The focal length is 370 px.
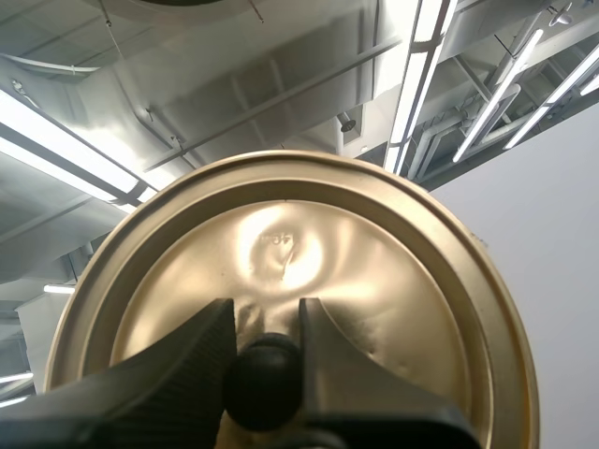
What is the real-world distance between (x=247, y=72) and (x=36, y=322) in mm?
2824

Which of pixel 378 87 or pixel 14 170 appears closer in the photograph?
pixel 14 170

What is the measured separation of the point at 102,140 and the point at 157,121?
29.6 cm

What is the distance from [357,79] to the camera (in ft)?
6.80

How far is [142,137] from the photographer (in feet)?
6.30

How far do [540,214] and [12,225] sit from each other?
100.14 inches

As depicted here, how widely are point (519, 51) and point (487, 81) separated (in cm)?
42.9

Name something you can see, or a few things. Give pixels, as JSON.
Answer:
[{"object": "lid", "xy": [374, 281]}]

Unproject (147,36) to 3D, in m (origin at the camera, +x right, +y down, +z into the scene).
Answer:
(-0.666, -0.784, 1.511)

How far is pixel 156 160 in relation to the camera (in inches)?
82.01

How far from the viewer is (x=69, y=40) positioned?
4.741ft

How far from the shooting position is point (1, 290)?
2.82m

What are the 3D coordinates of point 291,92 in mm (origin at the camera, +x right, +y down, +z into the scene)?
(-81, -730, 2015)

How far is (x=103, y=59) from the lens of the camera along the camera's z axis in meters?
1.54

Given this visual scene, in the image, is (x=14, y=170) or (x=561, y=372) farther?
(x=14, y=170)

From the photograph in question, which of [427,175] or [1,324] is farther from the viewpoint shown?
[427,175]

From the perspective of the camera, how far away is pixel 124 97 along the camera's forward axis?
1712 mm

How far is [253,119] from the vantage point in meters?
2.09
